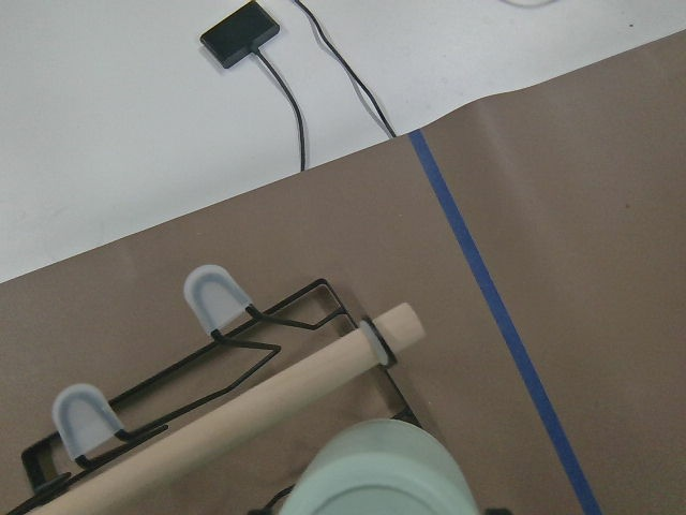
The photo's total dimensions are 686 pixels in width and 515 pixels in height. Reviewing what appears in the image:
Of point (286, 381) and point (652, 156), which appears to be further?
point (652, 156)

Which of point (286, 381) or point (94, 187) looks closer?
point (286, 381)

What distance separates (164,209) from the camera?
484 millimetres

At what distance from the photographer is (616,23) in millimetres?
523

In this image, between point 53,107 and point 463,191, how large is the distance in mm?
435

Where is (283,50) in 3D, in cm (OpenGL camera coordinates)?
(-6.3, 22.1, -52.7)

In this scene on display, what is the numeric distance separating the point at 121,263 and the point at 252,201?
0.11 metres

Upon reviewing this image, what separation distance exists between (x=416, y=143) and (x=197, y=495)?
0.29 meters

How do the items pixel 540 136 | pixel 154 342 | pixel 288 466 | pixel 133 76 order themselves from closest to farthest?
1. pixel 288 466
2. pixel 154 342
3. pixel 540 136
4. pixel 133 76

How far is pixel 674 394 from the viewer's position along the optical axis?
0.33m

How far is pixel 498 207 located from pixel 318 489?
0.27 metres

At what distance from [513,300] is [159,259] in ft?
0.84

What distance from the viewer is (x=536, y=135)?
1.232 ft

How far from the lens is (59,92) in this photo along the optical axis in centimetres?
52.4

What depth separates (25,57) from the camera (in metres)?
0.54

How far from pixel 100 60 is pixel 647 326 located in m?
0.57

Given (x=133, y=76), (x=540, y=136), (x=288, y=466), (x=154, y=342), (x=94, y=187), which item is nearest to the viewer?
(x=288, y=466)

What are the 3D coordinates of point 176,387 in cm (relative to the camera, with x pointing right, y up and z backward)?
(-11.4, -8.8, -34.1)

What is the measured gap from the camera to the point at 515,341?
1.115 ft

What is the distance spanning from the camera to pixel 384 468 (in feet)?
0.47

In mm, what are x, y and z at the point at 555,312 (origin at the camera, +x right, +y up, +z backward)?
(147, -37, -343)

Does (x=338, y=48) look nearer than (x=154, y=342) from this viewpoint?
No

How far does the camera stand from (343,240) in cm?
36.3
